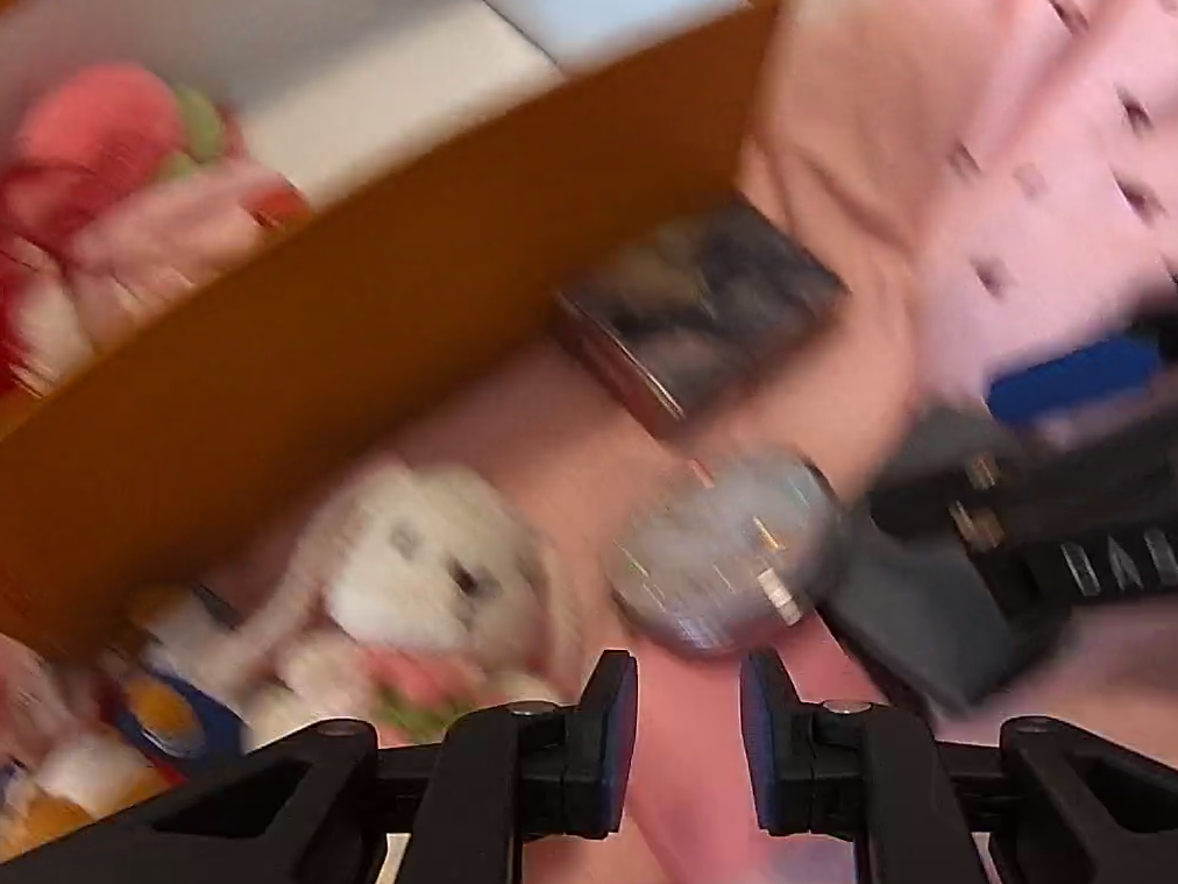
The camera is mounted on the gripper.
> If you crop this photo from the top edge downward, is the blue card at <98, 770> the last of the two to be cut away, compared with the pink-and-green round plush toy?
Yes.
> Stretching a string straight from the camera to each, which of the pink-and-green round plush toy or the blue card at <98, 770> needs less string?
The blue card.
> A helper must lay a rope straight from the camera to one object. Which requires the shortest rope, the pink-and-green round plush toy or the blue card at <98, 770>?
The blue card.
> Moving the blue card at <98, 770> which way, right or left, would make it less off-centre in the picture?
Right.
